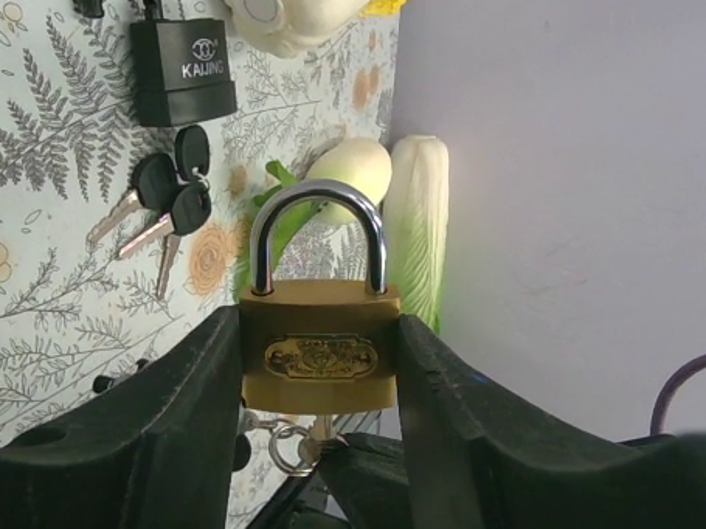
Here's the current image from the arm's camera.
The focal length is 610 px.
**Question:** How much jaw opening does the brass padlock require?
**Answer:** 0.036 m.

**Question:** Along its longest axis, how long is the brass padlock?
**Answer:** 0.054 m.

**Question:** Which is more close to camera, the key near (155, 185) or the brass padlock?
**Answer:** The brass padlock.

